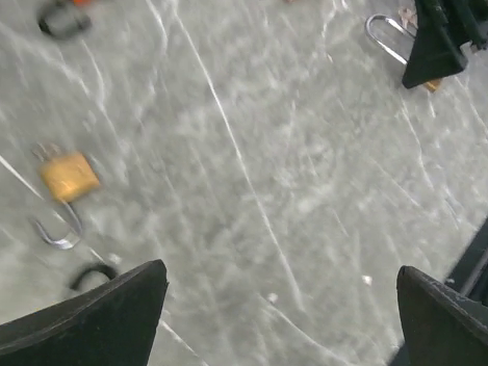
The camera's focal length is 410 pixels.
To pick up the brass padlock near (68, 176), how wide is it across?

1.4 in

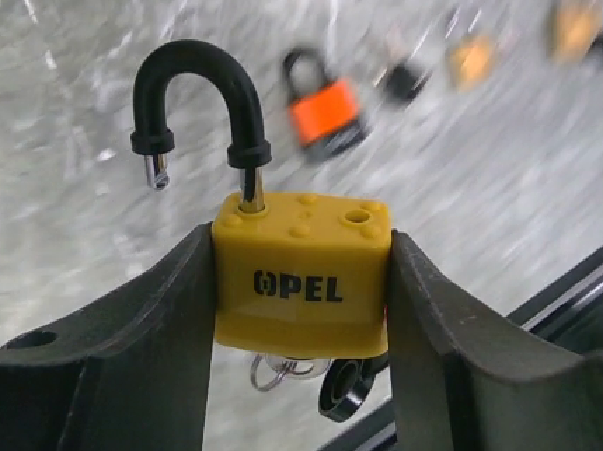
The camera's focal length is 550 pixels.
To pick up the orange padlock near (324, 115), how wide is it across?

1.7 in

